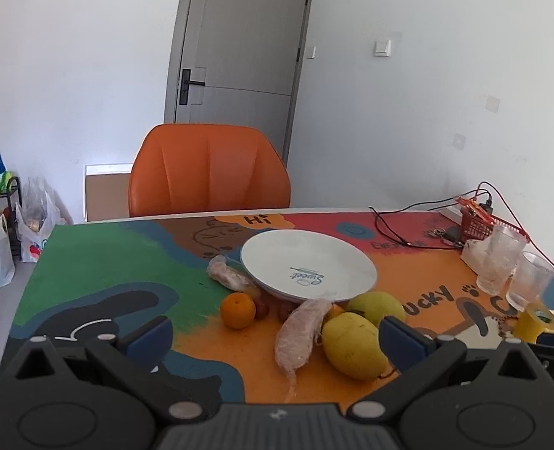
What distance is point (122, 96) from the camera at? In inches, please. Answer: approximately 63.9 in
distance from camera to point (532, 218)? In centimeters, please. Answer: approximately 73.3 cm
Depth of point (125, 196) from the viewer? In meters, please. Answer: approximately 1.773 m
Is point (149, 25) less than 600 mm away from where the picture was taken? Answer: no
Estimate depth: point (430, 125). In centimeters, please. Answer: approximately 110.0 cm
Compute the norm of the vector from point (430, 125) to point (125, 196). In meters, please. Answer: approximately 1.702 m
